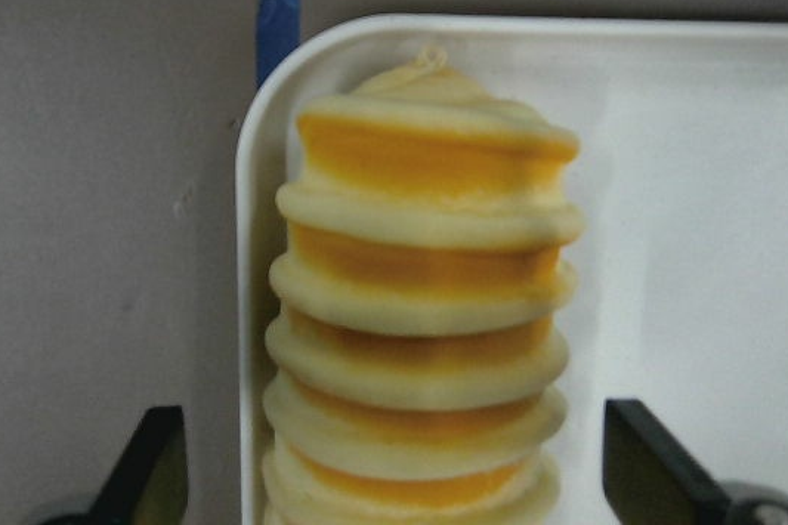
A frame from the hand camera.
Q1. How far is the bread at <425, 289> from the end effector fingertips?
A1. 4.7 cm

